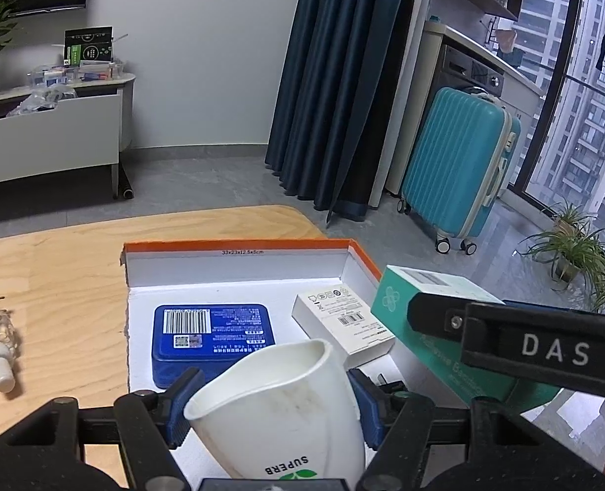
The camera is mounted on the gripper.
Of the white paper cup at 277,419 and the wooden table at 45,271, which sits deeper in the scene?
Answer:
The wooden table
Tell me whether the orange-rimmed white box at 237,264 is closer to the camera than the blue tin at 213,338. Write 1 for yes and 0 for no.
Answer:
0
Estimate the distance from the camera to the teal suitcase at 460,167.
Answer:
124.7 centimeters
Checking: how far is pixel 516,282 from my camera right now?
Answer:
135.8 centimeters
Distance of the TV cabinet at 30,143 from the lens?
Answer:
84.4 centimeters
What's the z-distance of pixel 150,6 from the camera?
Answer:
115.5 centimeters
